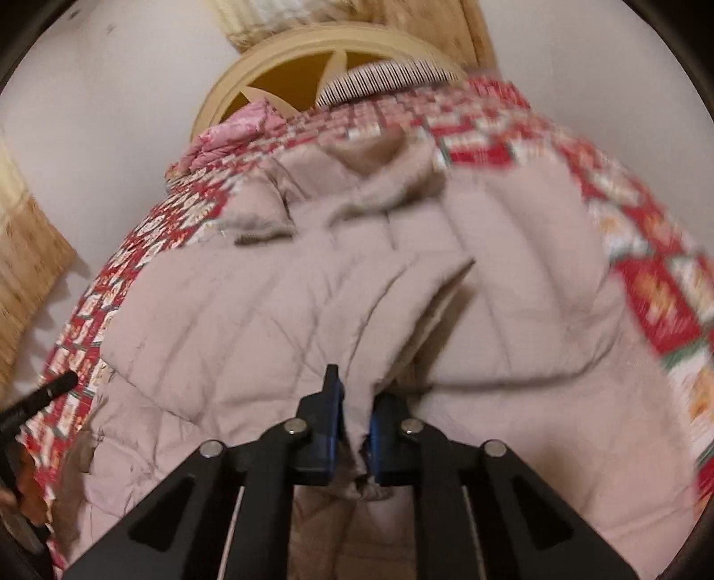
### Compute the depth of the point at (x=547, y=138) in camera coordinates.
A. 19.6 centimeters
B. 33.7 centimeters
B

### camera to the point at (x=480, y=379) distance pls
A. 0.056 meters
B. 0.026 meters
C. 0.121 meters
C

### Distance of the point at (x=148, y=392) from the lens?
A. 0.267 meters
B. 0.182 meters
B

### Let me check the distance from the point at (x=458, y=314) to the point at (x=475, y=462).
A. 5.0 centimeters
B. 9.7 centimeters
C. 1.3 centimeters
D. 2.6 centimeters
B

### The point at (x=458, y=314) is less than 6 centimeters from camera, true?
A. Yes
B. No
B

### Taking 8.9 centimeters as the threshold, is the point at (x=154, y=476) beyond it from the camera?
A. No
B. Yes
B

